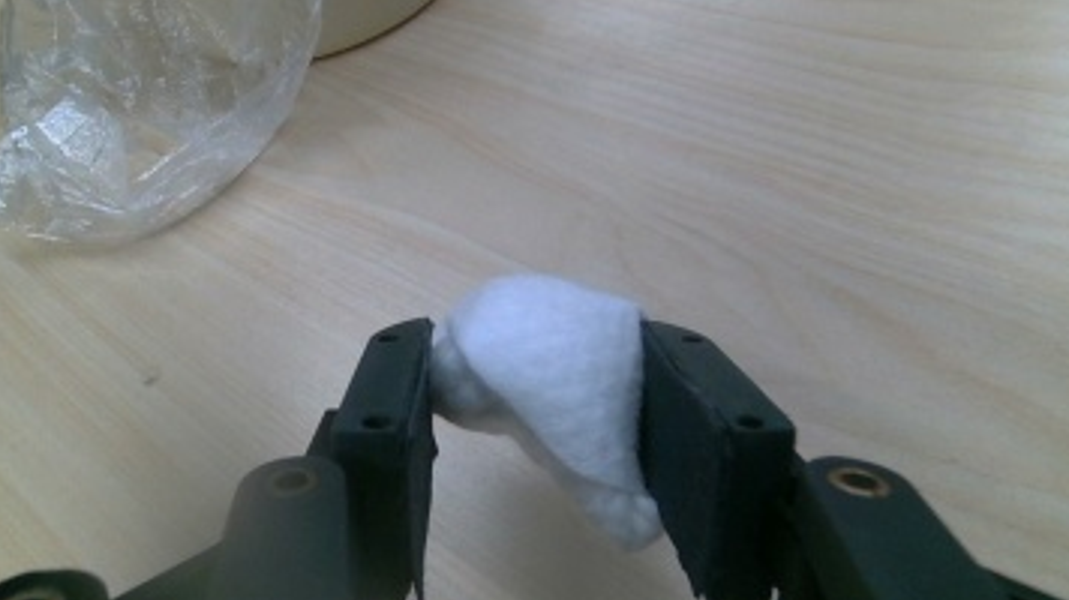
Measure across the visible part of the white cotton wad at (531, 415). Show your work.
Physical size: about 2.5 cm
Opposite edges: (459, 423), (641, 405)
Apparent size = sqrt((641 - 459)^2 + (423 - 405)^2) = 183 px
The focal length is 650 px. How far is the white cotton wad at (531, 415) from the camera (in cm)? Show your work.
Depth = focal length * physical size / apparent size = 650 * 2.5 / 183 = 8.9 cm
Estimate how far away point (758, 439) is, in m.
0.070
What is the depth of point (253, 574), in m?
0.056
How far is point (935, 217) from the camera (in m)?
0.160
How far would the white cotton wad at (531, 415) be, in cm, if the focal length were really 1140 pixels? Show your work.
Depth = focal length * physical size / apparent size = 1140 * 2.5 / 183 = 15.6 cm
